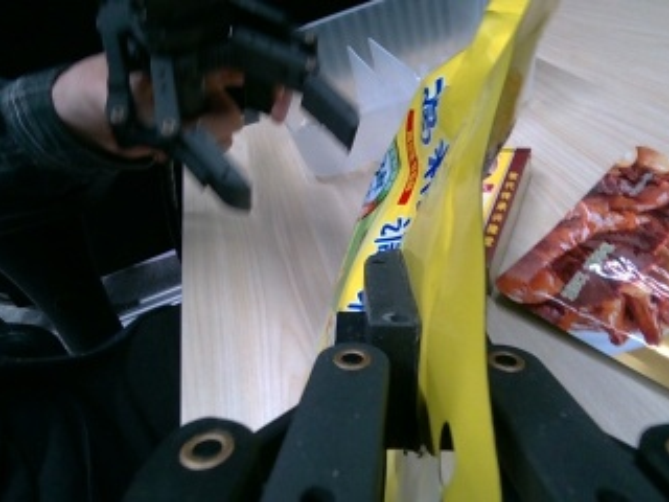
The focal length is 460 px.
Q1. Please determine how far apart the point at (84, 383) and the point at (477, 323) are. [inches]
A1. 16.0 in.

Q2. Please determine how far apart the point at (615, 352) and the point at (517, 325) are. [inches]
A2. 1.9 in.

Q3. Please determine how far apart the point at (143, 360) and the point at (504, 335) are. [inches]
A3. 11.8 in.

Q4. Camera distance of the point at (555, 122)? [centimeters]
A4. 37.4 cm.

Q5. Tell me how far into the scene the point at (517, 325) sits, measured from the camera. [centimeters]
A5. 24.1 cm.

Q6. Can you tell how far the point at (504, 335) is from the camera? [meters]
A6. 0.238 m.

